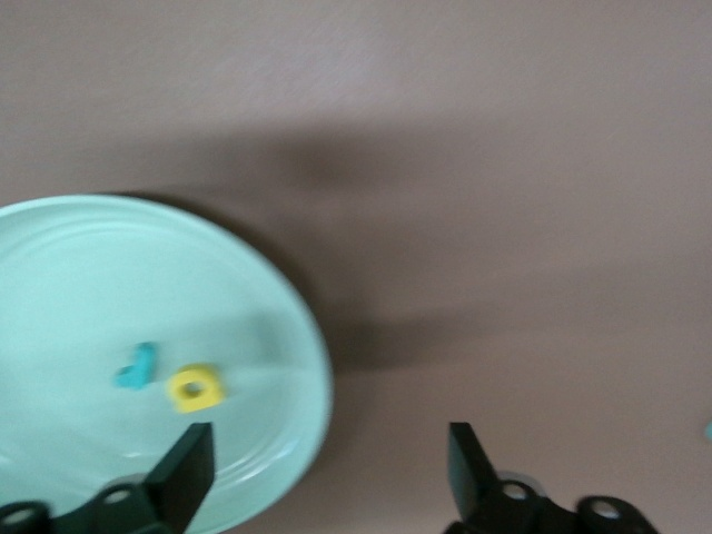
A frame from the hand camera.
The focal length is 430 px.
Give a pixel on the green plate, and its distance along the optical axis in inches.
(x=279, y=323), 8.4 in
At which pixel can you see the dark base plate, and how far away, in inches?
No dark base plate in view
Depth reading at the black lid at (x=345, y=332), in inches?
No black lid in this image
